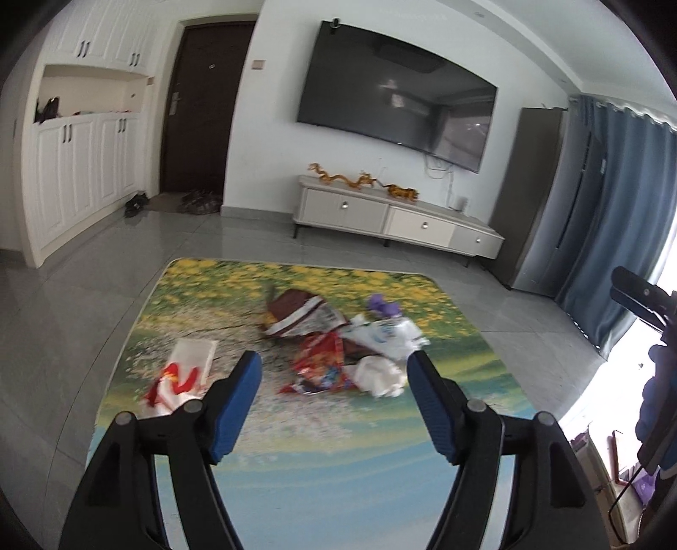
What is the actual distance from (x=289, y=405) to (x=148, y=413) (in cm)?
15.9

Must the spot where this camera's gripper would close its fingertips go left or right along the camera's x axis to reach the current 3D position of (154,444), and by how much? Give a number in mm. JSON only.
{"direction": "left", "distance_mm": 57}

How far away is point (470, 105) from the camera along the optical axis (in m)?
1.534

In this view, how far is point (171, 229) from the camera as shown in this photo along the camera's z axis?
1583 millimetres

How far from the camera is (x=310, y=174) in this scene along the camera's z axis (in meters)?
1.824

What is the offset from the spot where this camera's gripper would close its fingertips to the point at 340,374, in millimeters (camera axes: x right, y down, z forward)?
(6, 66, 152)

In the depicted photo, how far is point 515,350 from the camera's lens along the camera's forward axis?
119.8 cm

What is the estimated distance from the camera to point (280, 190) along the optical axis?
187.6cm

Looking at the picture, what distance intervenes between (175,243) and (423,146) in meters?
1.915

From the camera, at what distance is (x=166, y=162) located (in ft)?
6.856

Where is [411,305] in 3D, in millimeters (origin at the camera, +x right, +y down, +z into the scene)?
(147, 39, 489)

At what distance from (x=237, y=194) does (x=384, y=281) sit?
5.687ft

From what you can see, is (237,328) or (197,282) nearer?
(237,328)

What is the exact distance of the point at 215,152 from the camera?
83.89 inches

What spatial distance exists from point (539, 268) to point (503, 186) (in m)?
0.845

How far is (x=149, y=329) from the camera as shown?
29.1 centimetres

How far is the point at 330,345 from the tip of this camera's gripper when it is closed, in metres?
0.148

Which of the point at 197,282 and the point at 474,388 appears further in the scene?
the point at 197,282

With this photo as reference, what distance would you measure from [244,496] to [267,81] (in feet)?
6.965

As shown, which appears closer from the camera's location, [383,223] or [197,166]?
[383,223]

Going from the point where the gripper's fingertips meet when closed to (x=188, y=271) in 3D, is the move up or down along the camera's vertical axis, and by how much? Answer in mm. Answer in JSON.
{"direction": "up", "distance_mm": 60}

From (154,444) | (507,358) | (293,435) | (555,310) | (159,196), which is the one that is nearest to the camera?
(154,444)

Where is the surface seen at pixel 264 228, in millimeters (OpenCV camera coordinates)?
(-528, -422, 1863)

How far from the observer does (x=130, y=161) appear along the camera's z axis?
65.80 inches

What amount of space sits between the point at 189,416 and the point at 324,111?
1937 mm

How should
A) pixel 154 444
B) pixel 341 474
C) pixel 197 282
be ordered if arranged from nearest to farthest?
pixel 154 444 < pixel 341 474 < pixel 197 282

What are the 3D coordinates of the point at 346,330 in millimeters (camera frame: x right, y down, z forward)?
(15, 59, 340)
